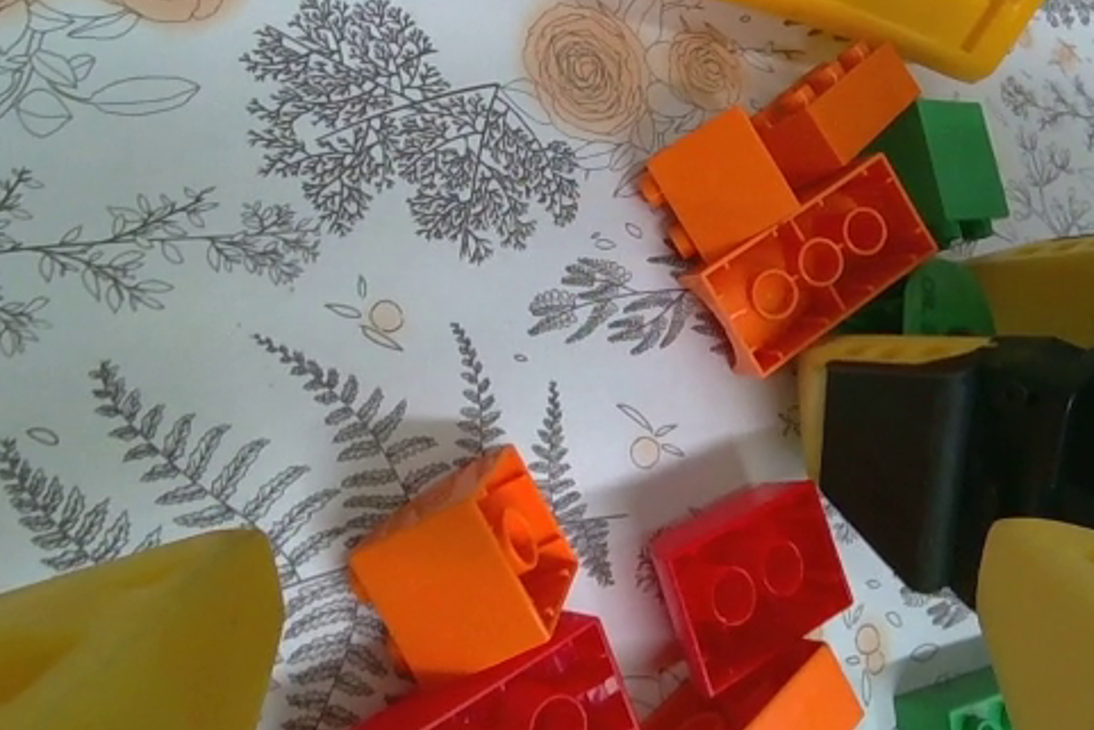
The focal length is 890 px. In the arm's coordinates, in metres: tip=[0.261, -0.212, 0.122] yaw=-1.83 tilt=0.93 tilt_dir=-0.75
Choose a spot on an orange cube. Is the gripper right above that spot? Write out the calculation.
Orange cube: at (465, 562)
Going straight down, the gripper lands at: (368, 559)
Error right in the image ~ 0.016 m
Error up in the image ~ -0.001 m
Image right, in the arm's axes = (cos(yaw), sin(yaw)) = (cos(-1.83), sin(-1.83)) = (-0.256, -0.967)
Image up, in the arm's axes = (-sin(yaw), cos(yaw)) = (0.967, -0.256)
Move = error right * image right + error up * image up = 0.016 * (-0.256, -0.967) + (-0.001) * (0.967, -0.256) = (-0.005, -0.015) m
Target = tip + move = (0.261, -0.212) + (-0.005, -0.015) = (0.256, -0.227) m
Length of the move = sqrt((-0.005)**2 + (-0.015)**2) = 0.016 m
Lined up (within 0.02 m)? 0.016 < 0.02, so yes
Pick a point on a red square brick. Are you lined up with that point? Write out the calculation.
Red square brick: at (749, 581)
Going straight down, the gripper lands at: (368, 559)
Error right in the image ~ 0.086 m
Error up in the image ~ -0.006 m
Image right, in the arm's axes = (cos(yaw), sin(yaw)) = (cos(-1.83), sin(-1.83)) = (-0.256, -0.967)
Image up, in the arm's axes = (-sin(yaw), cos(yaw)) = (0.967, -0.256)
Move = error right * image right + error up * image up = 0.086 * (-0.256, -0.967) + (-0.006) * (0.967, -0.256) = (-0.028, -0.082) m
Target = tip + move = (0.261, -0.212) + (-0.028, -0.082) = (0.233, -0.294) m
Length of the move = sqrt((-0.028)**2 + (-0.082)**2) = 0.087 m
Lined up (within 0.02 m)? 0.087 >= 0.02, so no
